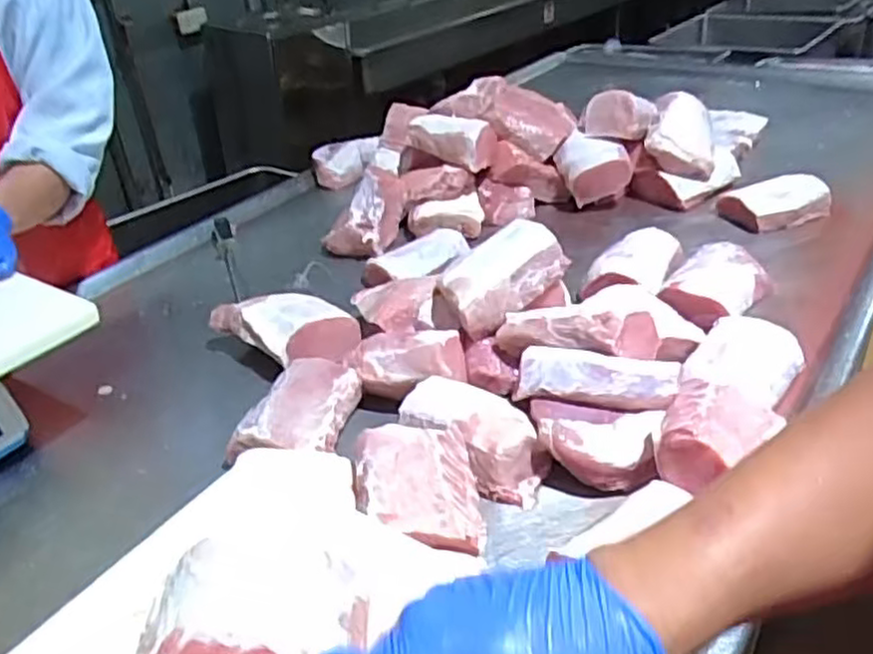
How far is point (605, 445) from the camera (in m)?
0.74
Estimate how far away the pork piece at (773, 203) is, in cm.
125.4
